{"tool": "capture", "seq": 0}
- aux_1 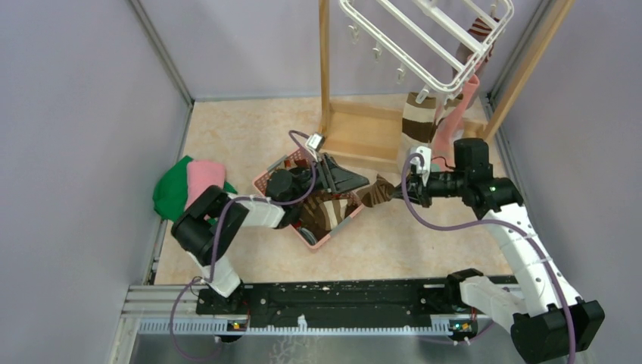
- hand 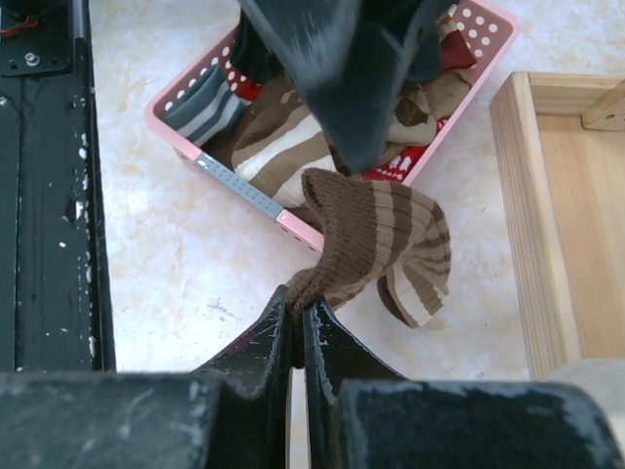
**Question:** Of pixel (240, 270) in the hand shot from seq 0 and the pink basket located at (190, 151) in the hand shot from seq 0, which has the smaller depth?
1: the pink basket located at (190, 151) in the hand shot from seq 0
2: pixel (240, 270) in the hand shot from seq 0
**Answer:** 1

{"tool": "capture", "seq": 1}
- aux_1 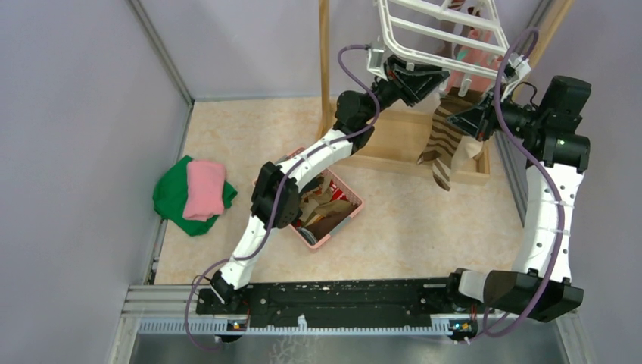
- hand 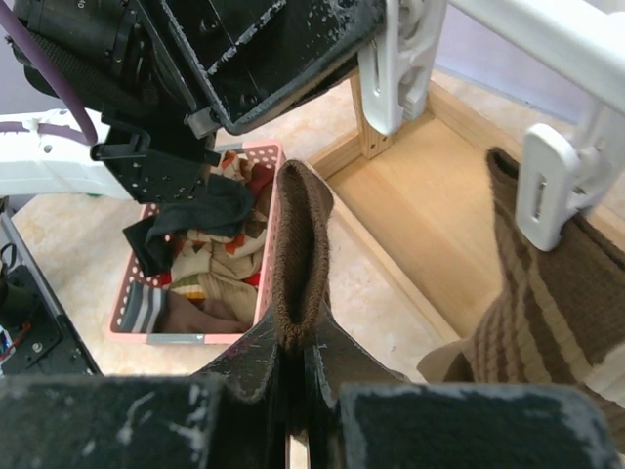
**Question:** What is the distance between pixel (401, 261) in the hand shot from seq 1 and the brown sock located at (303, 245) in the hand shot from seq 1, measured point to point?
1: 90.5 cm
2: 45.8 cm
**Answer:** 2

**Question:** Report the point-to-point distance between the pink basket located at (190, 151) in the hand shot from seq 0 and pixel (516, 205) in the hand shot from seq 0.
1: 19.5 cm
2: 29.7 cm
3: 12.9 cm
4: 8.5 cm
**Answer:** 2

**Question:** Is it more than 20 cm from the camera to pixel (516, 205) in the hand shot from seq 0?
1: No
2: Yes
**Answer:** 2

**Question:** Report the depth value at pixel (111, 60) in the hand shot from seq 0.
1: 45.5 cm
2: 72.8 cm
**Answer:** 1

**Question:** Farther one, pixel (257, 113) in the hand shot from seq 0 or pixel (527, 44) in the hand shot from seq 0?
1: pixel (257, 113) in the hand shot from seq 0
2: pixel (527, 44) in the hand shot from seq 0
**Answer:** 2

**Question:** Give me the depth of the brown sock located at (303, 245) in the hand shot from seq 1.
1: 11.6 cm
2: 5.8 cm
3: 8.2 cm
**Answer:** 1

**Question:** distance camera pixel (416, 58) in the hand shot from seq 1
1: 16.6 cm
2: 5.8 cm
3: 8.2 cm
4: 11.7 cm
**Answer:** 4

